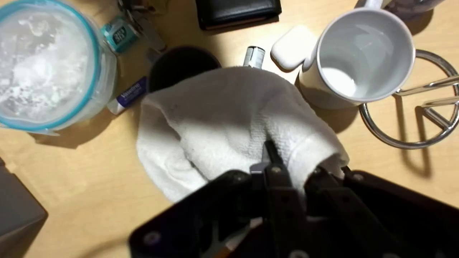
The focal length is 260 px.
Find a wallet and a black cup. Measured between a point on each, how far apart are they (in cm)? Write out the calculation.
Wallet: pixel (238, 13), depth ~ 35.9 cm
Black cup: pixel (181, 65), depth ~ 32.9 cm
Difference across the image ~ 10.7 cm
Depth difference = 35.9 - 32.9 = 3.0 cm
Straight-line distance = sqrt(difference across the image**2 + depth difference**2) = sqrt(10.7**2 + 3.0**2) = 11.1 cm
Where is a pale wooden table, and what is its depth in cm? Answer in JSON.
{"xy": [96, 186], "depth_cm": 38.7}
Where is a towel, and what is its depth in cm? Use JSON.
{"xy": [222, 118], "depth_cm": 18.0}
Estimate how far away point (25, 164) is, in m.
0.395
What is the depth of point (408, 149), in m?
0.361
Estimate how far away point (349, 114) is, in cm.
36.9
